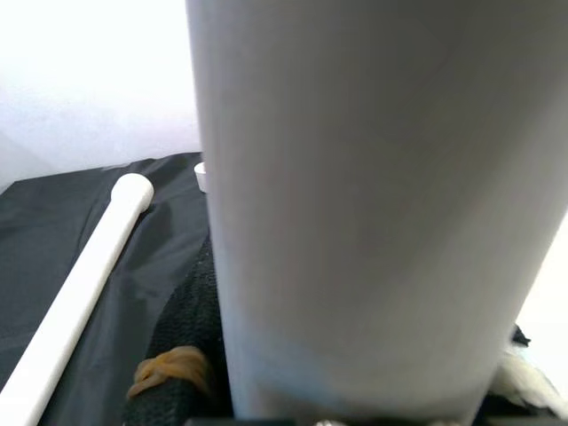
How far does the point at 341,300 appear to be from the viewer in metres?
0.06

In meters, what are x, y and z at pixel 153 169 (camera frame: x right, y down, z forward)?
(-0.207, -0.063, 0.579)

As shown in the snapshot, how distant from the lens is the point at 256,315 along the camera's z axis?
0.06 meters

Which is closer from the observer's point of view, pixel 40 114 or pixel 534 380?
pixel 534 380

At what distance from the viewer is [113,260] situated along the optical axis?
0.36 metres

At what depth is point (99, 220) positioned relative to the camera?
44.1 cm

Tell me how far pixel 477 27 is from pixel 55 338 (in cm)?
33.2

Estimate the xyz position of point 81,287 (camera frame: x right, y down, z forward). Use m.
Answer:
(-0.182, 0.072, 0.324)

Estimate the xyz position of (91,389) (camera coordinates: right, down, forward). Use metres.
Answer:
(-0.130, 0.123, 0.243)

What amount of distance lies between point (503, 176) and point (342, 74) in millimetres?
25

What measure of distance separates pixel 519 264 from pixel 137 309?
30.9 centimetres

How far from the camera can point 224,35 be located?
4.5 centimetres

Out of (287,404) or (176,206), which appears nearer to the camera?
(287,404)

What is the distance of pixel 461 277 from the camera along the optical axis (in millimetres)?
53

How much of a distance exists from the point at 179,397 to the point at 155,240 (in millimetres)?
360

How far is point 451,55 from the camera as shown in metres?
0.04

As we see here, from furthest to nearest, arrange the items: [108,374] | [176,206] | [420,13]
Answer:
[176,206] > [108,374] > [420,13]

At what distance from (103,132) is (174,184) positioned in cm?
19.4

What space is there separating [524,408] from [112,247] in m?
0.38

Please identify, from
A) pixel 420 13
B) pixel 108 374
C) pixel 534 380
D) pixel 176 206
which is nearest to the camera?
pixel 420 13

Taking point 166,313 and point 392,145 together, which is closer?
point 392,145

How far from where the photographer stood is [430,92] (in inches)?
1.66

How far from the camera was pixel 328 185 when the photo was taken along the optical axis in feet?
0.16
